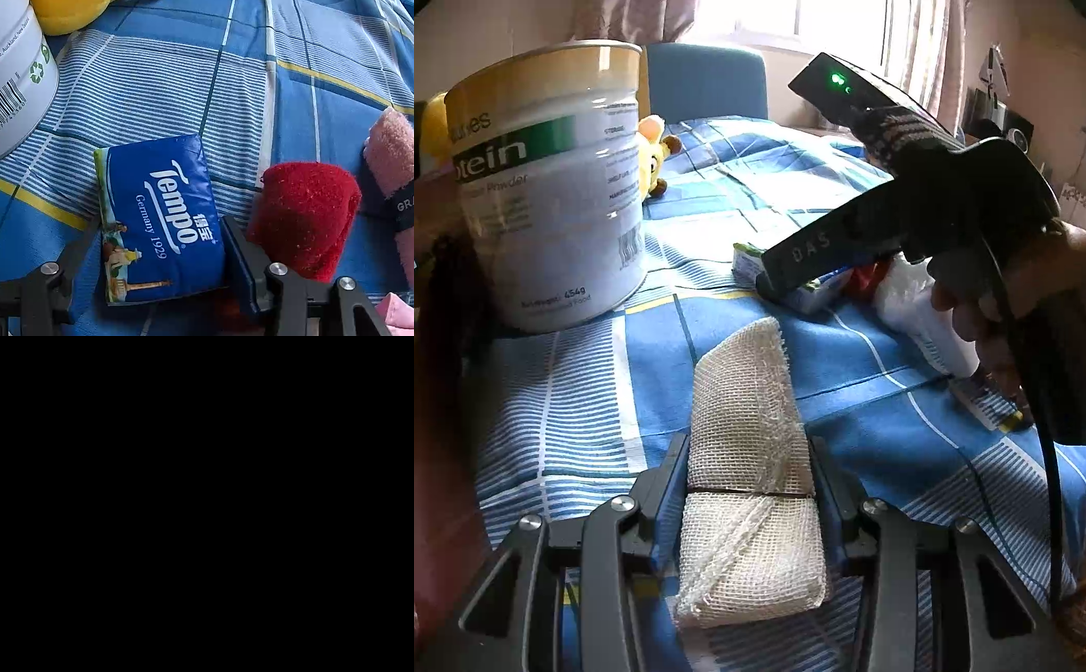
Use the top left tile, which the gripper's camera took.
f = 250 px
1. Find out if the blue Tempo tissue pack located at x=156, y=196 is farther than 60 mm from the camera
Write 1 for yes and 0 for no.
1
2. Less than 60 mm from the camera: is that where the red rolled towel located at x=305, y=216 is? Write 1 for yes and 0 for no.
0
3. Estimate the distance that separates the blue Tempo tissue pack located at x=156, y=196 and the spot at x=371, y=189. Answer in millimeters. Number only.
141
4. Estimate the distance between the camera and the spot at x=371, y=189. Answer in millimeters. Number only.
142
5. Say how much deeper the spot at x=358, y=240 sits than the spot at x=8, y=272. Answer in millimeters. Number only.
35
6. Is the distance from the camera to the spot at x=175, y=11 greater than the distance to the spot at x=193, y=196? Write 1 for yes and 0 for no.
1
